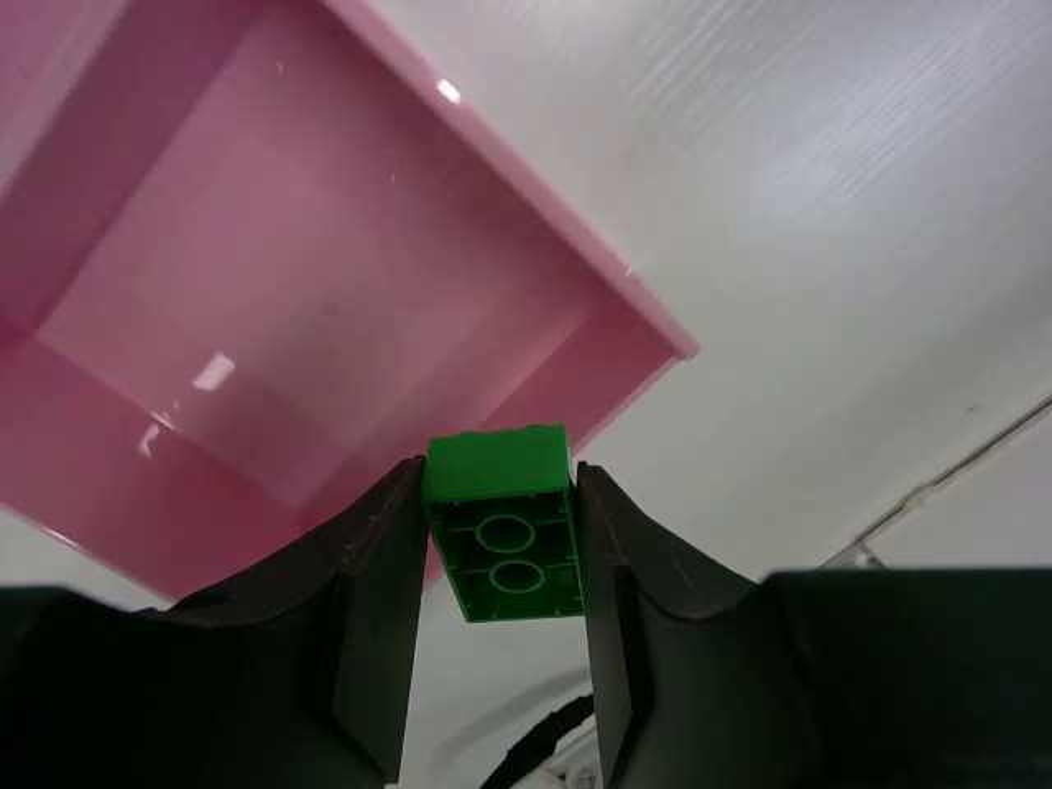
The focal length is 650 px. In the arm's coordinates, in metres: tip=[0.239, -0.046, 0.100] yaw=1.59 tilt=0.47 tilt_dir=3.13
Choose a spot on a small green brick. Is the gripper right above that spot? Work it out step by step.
Small green brick: pixel (498, 502)
Where the gripper would land: (503, 475)
Gap right in the picture: about -0.001 m
Gap up in the picture: about 0.002 m
Picture right, in the arm's axes = (cos(yaw), sin(yaw)) = (cos(1.59), sin(1.59)) = (-0.019, 1.000)
Picture up, in the arm's axes = (-sin(yaw), cos(yaw)) = (-1.000, -0.019)
Move = gap right * picture right + gap up * picture up = -0.001 * (-0.019, 1.000) + 0.002 * (-1.000, -0.019) = (-0.002, -0.001) m
Goal = tip + move = (0.239, -0.046) + (-0.002, -0.001) = (0.237, -0.047) m
Distance to move = sqrt((-0.002)^2 + (-0.001)^2) = 0.002 m
Lined up (within 0.02 m)? 0.002 < 0.02, so yes
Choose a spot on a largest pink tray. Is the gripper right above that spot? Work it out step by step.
Largest pink tray: pixel (272, 280)
Where the gripper would land: (503, 475)
Gap right in the picture: about -0.082 m
Gap up in the picture: about 0.026 m
Picture right, in the arm's axes = (cos(yaw), sin(yaw)) = (cos(1.59), sin(1.59)) = (-0.019, 1.000)
Picture up, in the arm's axes = (-sin(yaw), cos(yaw)) = (-1.000, -0.019)
Move = gap right * picture right + gap up * picture up = -0.082 * (-0.019, 1.000) + 0.026 * (-1.000, -0.019) = (-0.024, -0.082) m
Goal = tip + move = (0.239, -0.046) + (-0.024, -0.082) = (0.215, -0.128) m
Distance to move = sqrt((-0.024)^2 + (-0.082)^2) = 0.085 m
Lined up (within 0.02 m)? 0.085 >= 0.02, so no
